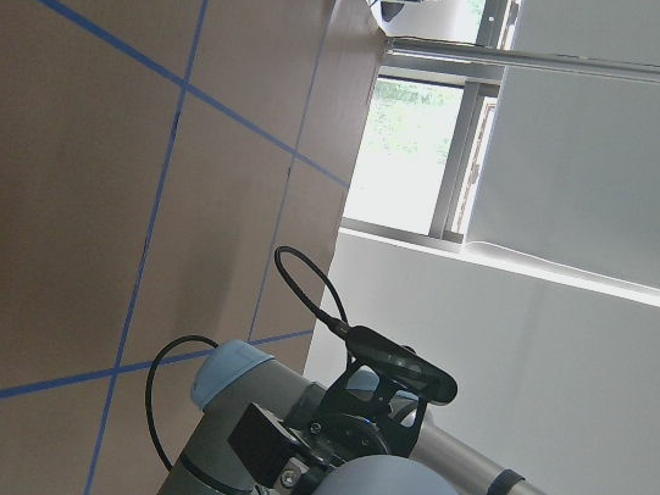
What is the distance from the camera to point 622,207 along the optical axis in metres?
2.283

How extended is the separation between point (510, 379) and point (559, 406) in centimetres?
21.0

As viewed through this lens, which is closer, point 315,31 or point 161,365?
point 161,365

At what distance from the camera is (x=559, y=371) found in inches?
90.28

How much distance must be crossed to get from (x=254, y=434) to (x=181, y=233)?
552 mm

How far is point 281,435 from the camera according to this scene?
0.990 ft

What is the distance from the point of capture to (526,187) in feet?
7.911

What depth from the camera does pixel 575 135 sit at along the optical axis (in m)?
2.355

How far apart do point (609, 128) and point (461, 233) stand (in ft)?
2.473

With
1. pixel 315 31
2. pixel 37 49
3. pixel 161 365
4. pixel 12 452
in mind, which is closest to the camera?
pixel 37 49

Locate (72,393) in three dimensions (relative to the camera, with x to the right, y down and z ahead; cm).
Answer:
(-31.7, 17.9, 68.6)

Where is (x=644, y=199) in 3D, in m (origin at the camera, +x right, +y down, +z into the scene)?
(1.241, -0.190, 2.260)

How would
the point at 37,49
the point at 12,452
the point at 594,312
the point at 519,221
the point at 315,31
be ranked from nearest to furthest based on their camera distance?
the point at 37,49 < the point at 12,452 < the point at 315,31 < the point at 594,312 < the point at 519,221

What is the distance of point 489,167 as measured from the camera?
8.094ft

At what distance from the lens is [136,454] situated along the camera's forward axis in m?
0.845

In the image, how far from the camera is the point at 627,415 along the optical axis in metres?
2.205

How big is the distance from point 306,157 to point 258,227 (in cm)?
21.8

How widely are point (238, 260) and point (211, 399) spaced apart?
518 millimetres

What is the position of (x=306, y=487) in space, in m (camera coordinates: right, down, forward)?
(-0.011, 0.114, 0.267)

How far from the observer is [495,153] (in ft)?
8.068

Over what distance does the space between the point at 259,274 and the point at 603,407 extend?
5.762 ft

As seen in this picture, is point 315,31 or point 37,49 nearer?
point 37,49

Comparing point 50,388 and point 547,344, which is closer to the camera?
point 50,388
